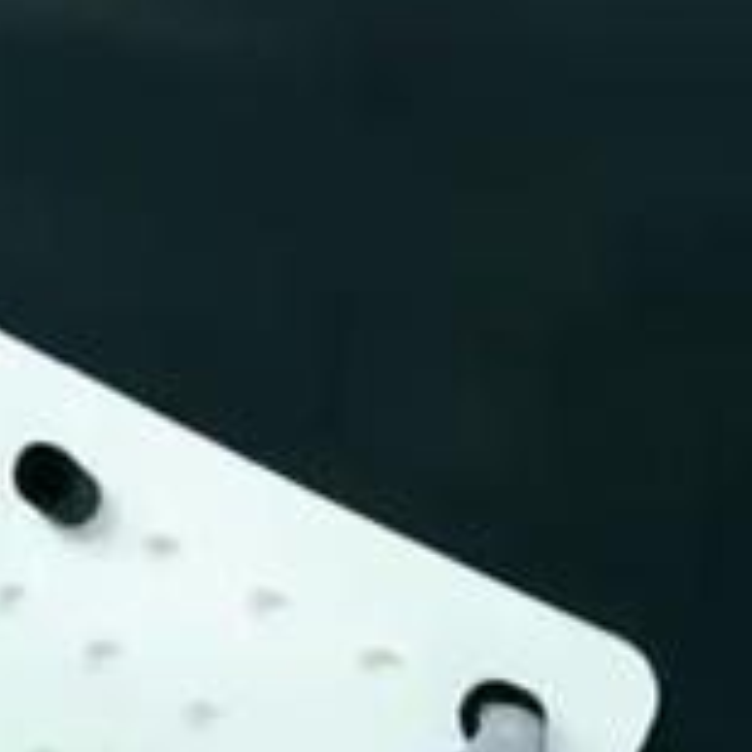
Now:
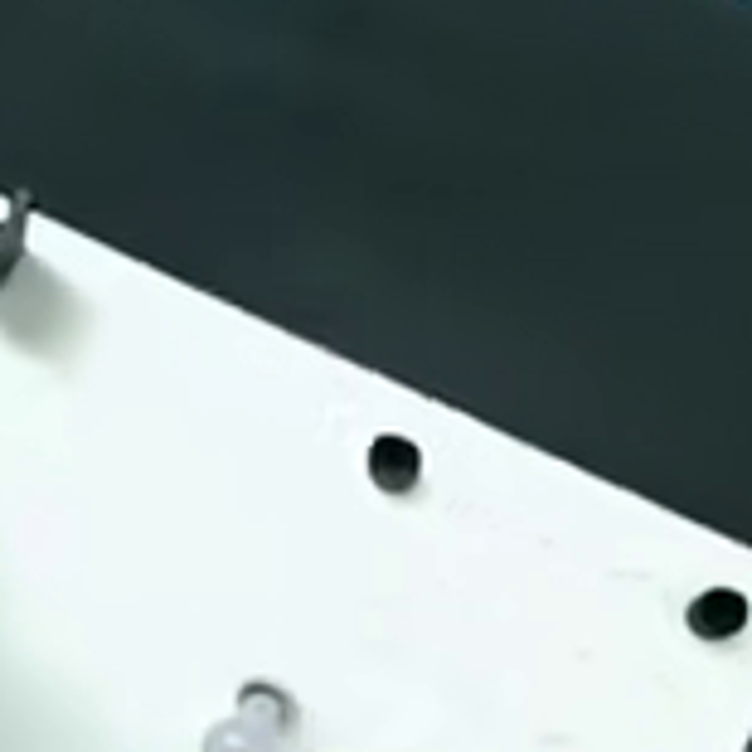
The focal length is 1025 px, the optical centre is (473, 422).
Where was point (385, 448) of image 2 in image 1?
[39, 459]
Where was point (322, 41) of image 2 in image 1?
out of view
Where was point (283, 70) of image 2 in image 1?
[51, 13]
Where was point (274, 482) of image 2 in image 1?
out of view
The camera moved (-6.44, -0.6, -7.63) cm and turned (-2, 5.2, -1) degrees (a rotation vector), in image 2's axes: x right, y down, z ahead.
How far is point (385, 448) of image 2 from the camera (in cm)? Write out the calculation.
Same point in image 1: (39, 459)
Lens distortion: too large to triangulate
Depth by eye ≈ 22.5 cm
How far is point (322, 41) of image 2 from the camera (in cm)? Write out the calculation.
Same point in image 1: out of view, so can't triangulate
Depth by eye ≈ 28.6 cm
